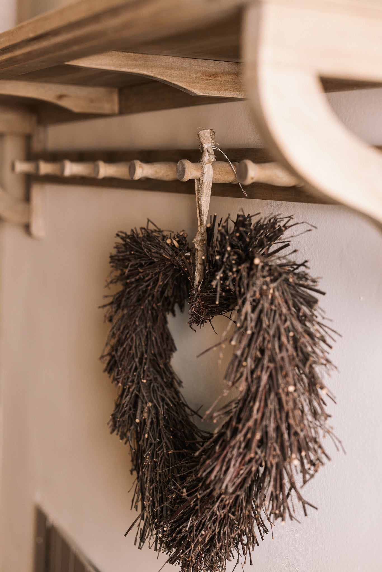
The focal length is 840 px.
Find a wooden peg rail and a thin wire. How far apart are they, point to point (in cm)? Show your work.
Wooden peg rail: at (169, 171), depth ≈ 82.8 cm
Thin wire: at (231, 166), depth ≈ 76.9 cm
Offset in the image plane ≈ 5.8 cm
Depth offset = 82.8 - 76.9 = 5.9 cm
Total distance = √(offset in the image plane² + depth offset²) = √(5.8² + 5.9²) = 8.3 cm
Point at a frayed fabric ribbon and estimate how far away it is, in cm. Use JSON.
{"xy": [204, 198], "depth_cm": 76.2}
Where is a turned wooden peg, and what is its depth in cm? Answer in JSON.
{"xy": [265, 174], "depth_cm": 67.2}
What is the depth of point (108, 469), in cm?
105.1
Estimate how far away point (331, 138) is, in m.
0.548
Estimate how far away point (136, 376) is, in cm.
84.2
